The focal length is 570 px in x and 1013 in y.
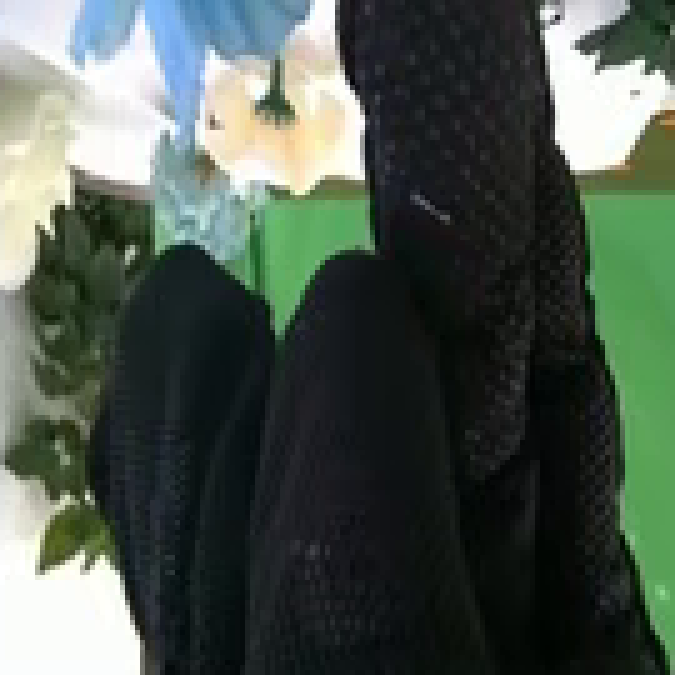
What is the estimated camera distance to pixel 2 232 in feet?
0.689

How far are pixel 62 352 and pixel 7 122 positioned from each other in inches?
108.24

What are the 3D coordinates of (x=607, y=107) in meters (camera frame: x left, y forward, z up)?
(-0.094, 0.186, 0.045)

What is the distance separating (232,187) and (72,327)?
2743 millimetres

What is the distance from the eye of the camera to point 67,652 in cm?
283.2

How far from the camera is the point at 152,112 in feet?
0.790

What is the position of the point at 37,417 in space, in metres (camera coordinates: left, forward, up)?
(1.349, 2.757, -0.205)

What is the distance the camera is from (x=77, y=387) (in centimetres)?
274.6

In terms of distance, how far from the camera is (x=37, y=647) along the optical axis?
2710 millimetres

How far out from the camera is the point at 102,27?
3.97 inches

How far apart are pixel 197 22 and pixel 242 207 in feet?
0.461

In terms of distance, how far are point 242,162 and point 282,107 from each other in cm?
1.6

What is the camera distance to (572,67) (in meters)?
0.162

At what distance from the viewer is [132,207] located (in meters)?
2.794

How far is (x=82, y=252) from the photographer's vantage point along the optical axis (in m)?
2.726

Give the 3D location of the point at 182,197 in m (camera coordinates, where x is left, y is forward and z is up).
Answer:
(0.058, 0.224, 0.030)

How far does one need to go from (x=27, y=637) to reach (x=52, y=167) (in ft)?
9.424
